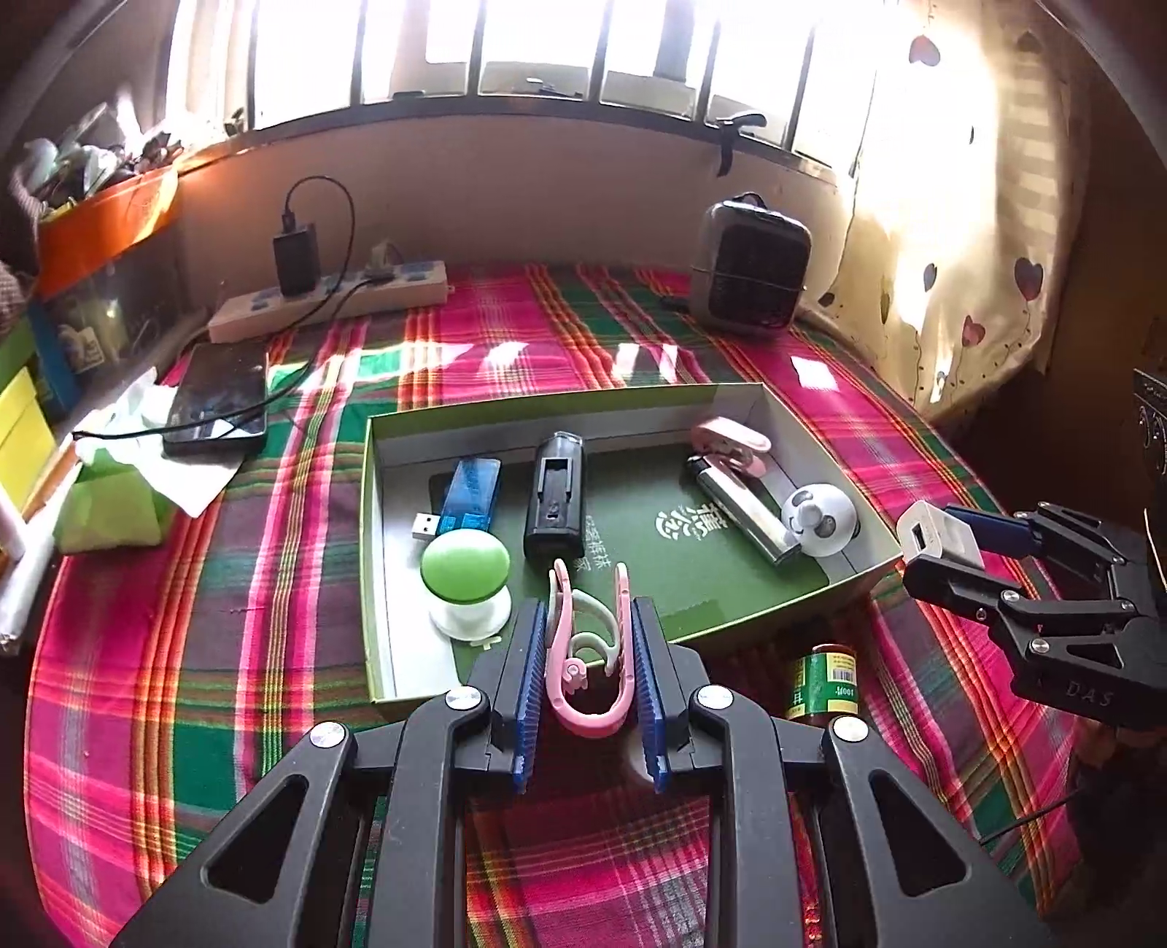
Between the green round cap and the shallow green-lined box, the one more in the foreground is the green round cap.
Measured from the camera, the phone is 249 millimetres away.
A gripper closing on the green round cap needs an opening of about 33 millimetres.
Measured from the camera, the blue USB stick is 205 millimetres away.
